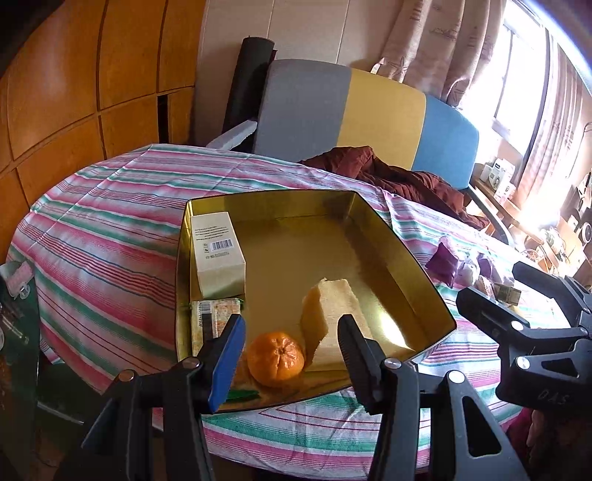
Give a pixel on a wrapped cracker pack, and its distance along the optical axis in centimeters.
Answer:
(211,322), 20.2 centimeters

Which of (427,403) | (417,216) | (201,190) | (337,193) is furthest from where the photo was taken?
(417,216)

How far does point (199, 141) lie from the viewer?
126.2 cm

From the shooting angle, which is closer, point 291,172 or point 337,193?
point 337,193

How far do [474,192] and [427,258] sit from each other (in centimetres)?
93.8

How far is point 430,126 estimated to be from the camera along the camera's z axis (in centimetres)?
79.5

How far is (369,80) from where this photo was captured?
74.8cm

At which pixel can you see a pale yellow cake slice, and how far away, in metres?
[329, 315], 0.188 metres

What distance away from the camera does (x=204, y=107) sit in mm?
1113

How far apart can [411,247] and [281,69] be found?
3.195 ft

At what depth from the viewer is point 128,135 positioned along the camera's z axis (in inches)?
26.60

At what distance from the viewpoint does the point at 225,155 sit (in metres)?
0.54

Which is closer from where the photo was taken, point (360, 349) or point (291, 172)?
point (360, 349)

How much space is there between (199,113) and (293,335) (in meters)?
1.46

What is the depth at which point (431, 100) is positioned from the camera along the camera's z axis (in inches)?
29.01

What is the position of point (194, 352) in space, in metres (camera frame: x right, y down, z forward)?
(-0.086, 0.084, 0.179)

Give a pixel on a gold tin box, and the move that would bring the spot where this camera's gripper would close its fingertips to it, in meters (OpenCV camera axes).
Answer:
(403,255), offset (0.153, -0.039, 0.151)

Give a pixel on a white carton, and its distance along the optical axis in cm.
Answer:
(218, 255), 22.6 cm

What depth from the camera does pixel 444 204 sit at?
22.44 inches

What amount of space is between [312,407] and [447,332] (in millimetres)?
171

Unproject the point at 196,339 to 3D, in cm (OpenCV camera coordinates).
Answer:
(-8.7, 7.4, 18.8)
